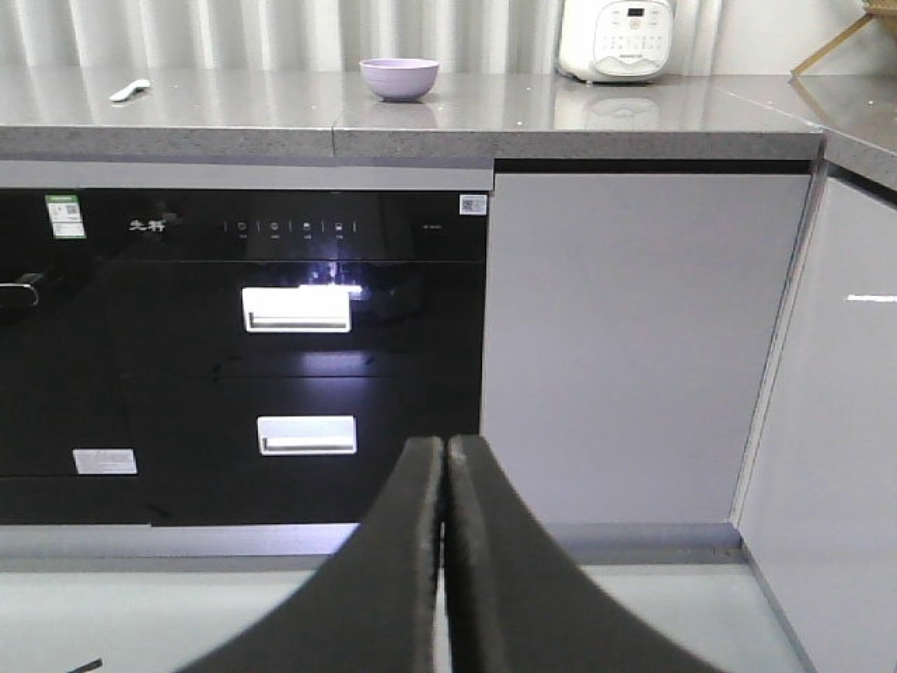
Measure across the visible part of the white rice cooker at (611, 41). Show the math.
Physical span ≈ 22.4 cm
Opposite edges: (559, 41), (670, 41)
Apparent span = 670 − 559 = 111 px
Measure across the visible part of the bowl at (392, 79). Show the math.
Physical span ≈ 11.4 cm
Opposite edges: (365, 79), (435, 79)
Apparent span = 435 − 365 = 70 px
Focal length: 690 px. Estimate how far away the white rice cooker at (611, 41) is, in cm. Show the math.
Depth = focal length × physical span / apparent span = 690 × 22.4 / 111 = 139.2 cm
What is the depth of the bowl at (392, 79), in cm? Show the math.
Depth = focal length × physical span / apparent span = 690 × 11.4 / 70 = 112.4 cm
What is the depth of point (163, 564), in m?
1.313
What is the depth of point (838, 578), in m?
0.956
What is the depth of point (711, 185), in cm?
100.5
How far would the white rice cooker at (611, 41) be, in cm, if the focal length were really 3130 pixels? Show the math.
Depth = focal length × physical span / apparent span = 3130 × 22.4 / 111 = 631.6 cm
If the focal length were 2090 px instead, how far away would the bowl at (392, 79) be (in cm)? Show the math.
Depth = focal length × physical span / apparent span = 2090 × 11.4 / 70 = 340.4 cm
